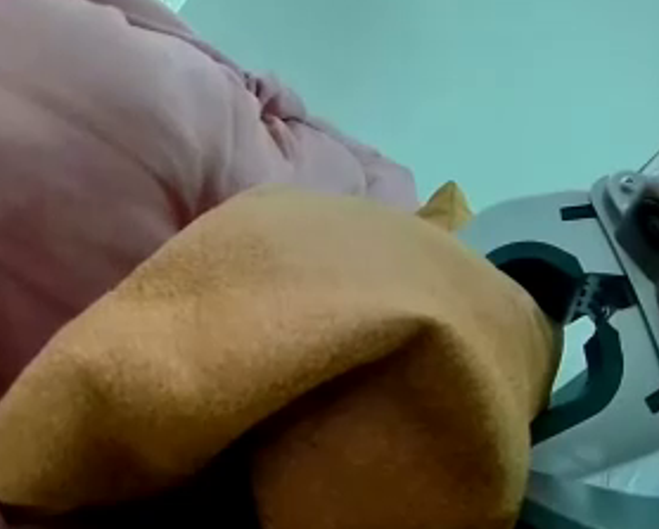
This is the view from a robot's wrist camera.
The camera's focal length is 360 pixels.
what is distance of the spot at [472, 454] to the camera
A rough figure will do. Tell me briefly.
Looks like 2 inches.
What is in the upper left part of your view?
Puffy pink fabric
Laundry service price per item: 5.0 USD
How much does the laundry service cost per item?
5.0 USD
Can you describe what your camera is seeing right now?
I see a close-up of folded, fuzzy orange-tan fabric in front of a puffy pink fabric item, with a grey and black mechanical part on the right and a plain pale teal surface behind.
